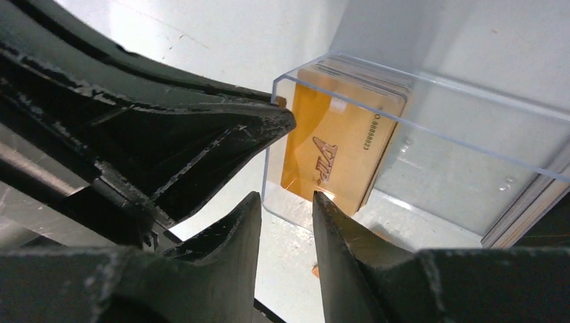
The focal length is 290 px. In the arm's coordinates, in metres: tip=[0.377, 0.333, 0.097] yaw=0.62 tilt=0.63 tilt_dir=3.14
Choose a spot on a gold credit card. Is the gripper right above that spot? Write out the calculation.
Gold credit card: at (339, 138)
Going straight down, the gripper lands at: (318, 163)
Error right in the picture ≈ 0.012 m
Error up in the picture ≈ 0.020 m
Picture right, in the arm's axes = (cos(yaw), sin(yaw)) = (cos(0.62), sin(0.62)) = (0.814, 0.581)
Picture up, in the arm's axes = (-sin(yaw), cos(yaw)) = (-0.581, 0.814)
Move = error right × picture right + error up × picture up = 0.012 × (0.814, 0.581) + 0.020 × (-0.581, 0.814) = (-0.002, 0.023) m
Target = tip + move = (0.377, 0.333) + (-0.002, 0.023) = (0.375, 0.356) m
Length of the move = √((-0.002)² + 0.023²) = 0.023 m
Lined up (within 0.02 m)? 0.023 ≥ 0.02, so no
